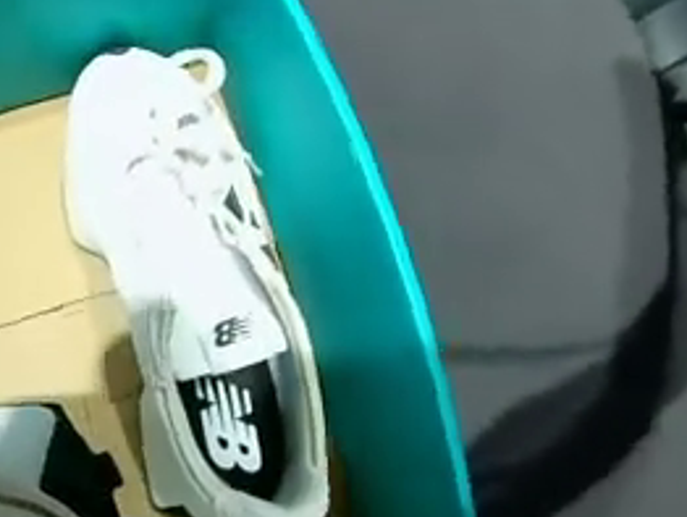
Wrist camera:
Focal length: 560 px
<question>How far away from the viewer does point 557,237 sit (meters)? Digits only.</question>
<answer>0.480</answer>
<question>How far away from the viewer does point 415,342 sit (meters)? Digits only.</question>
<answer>0.243</answer>
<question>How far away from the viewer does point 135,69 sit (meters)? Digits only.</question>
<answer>0.288</answer>
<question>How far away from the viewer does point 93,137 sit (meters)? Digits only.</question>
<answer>0.270</answer>
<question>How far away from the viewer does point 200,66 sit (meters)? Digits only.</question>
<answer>0.347</answer>
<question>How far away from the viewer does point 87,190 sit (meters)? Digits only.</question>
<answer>0.263</answer>
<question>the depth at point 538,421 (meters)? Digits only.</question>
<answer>0.434</answer>
